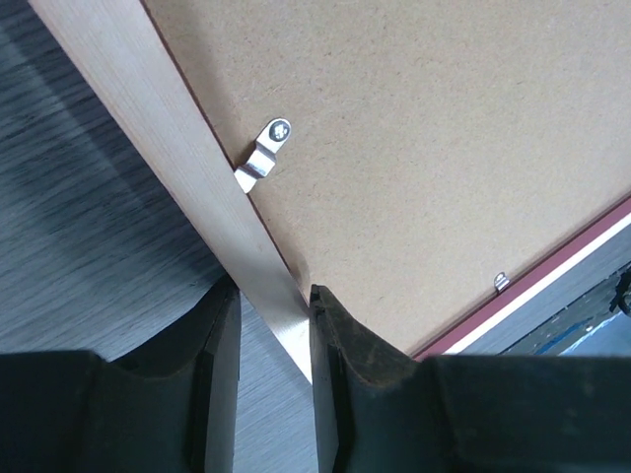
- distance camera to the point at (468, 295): 9.4 in
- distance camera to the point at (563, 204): 9.2 in
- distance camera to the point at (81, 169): 3.9 in
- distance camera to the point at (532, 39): 5.7 in
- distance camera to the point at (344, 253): 6.3 in
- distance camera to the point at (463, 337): 9.8 in
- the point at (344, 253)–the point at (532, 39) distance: 3.7 in
